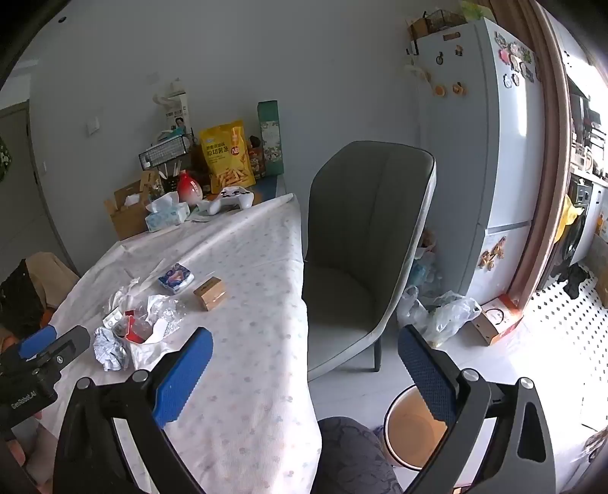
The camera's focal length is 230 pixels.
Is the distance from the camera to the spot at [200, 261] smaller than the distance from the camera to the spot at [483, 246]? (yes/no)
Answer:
yes
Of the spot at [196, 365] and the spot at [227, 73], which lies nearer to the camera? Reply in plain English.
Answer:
Of the spot at [196, 365] and the spot at [227, 73], nearest the camera position is the spot at [196, 365].
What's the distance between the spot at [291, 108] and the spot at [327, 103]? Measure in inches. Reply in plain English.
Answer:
The Euclidean distance from the spot at [291, 108] to the spot at [327, 103] measures 6.6 in.
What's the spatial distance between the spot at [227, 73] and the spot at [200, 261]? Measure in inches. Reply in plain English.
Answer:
The estimated distance from the spot at [200, 261] to the spot at [227, 73] is 36.6 in.
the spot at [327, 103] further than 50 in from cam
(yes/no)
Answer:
no
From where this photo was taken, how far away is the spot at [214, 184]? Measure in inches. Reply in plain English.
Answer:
The spot at [214, 184] sits 34.5 in from the camera.
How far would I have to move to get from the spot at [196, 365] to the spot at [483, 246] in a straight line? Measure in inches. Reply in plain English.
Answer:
The actual distance between the spot at [196, 365] and the spot at [483, 246] is close to 40.6 in.
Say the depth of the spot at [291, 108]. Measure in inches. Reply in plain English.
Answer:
The camera sees the spot at [291, 108] at a depth of 35.8 in.
